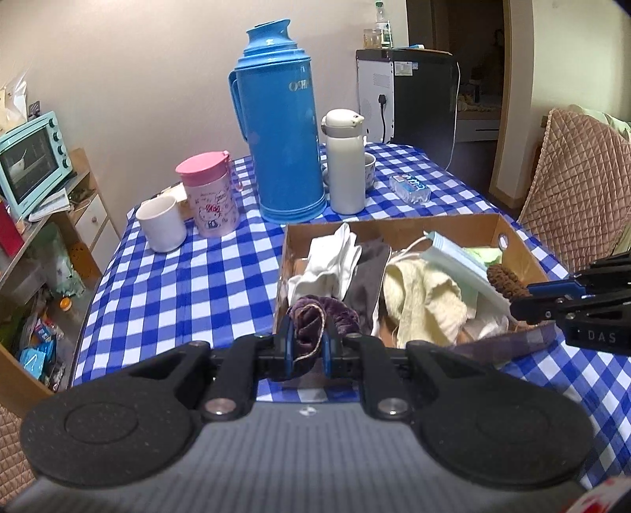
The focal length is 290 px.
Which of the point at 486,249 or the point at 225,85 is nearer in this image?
the point at 486,249

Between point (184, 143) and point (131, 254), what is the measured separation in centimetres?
74.4

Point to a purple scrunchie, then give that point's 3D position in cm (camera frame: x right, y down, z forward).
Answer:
(322,316), at (0.7, 3.0, 13.5)

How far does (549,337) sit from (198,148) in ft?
4.136

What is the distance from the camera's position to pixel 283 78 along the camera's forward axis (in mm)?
391

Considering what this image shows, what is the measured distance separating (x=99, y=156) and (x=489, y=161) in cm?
321.6

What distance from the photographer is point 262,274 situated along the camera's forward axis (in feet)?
1.432

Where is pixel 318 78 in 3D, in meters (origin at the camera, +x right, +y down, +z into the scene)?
(0.041, -0.705, 1.065)

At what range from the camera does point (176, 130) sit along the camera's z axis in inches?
41.17

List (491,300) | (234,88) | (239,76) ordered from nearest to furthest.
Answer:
(491,300) → (239,76) → (234,88)

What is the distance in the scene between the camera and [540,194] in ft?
2.635

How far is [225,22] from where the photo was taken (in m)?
0.833

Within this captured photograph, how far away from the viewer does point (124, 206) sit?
116.3 cm

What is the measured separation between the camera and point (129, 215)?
67.1 cm

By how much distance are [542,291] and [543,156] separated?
0.940 metres

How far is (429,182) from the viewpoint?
0.622 meters

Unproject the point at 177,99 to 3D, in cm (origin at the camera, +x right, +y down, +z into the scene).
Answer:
(-51.3, -59.4, 97.1)

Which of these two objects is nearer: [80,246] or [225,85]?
[80,246]
